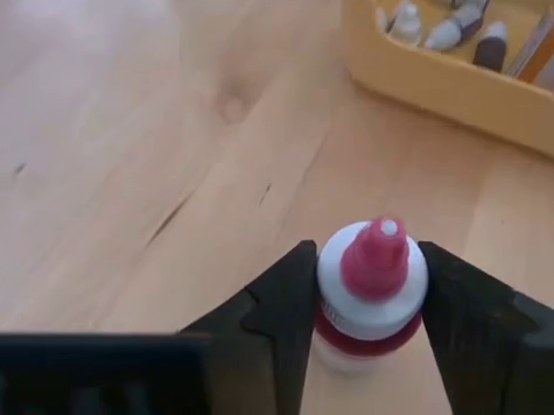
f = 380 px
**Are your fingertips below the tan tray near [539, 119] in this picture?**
Yes.

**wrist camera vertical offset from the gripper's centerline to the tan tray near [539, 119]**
Up 0.029 m.

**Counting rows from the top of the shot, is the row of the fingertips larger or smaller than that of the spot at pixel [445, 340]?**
Smaller.

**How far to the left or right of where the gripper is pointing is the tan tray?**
Right 0.096 m.

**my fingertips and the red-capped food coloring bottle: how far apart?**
0.026 m.

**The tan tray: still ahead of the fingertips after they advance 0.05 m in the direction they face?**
Yes.

